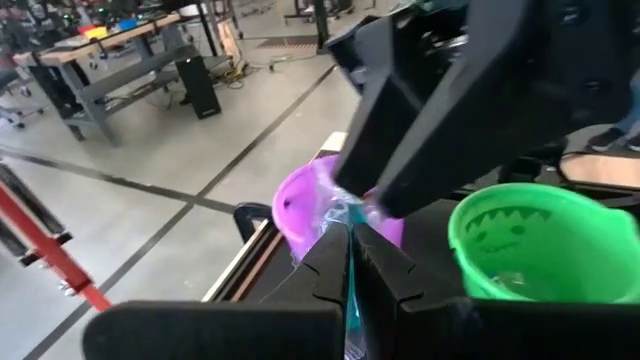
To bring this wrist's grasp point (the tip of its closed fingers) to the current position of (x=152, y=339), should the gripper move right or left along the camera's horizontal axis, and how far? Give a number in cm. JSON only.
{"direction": "left", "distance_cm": 2.8}

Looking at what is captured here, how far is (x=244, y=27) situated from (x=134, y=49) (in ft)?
8.50

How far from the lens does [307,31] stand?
4916 mm

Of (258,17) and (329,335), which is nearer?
(329,335)

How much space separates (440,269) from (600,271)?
6.98 inches

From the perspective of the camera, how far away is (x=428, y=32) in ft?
0.47

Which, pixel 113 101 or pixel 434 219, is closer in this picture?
pixel 434 219

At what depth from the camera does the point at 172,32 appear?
10.662ft

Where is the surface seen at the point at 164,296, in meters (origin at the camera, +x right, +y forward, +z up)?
(-0.771, 1.573, -0.558)

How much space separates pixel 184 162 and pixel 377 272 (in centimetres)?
278.3

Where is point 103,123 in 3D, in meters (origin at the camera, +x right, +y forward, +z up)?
(-2.018, 2.959, 0.546)

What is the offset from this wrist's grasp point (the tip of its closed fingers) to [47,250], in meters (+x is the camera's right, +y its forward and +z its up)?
(-0.224, 0.140, -0.034)

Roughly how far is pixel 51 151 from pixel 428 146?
13.753 ft

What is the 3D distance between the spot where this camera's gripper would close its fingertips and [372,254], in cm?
3.0

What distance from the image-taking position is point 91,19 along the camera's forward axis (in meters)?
3.02

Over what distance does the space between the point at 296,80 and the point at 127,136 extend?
1838 millimetres

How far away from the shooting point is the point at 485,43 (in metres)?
0.09

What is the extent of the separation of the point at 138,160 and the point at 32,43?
1407 mm

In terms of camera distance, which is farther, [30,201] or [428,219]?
[428,219]

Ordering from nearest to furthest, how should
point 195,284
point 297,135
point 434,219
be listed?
point 434,219 < point 195,284 < point 297,135

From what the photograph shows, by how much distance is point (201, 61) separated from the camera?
2967 mm

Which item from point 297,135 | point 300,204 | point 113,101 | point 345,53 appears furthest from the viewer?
point 113,101

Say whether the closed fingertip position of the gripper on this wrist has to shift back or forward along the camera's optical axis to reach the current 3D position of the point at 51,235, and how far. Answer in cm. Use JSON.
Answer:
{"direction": "forward", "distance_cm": 14.3}

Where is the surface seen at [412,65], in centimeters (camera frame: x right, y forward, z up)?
(3.8, 13.6, 4.9)

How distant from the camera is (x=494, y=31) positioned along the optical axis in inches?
3.56

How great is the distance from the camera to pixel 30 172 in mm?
2918

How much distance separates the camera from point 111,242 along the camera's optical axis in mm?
1966
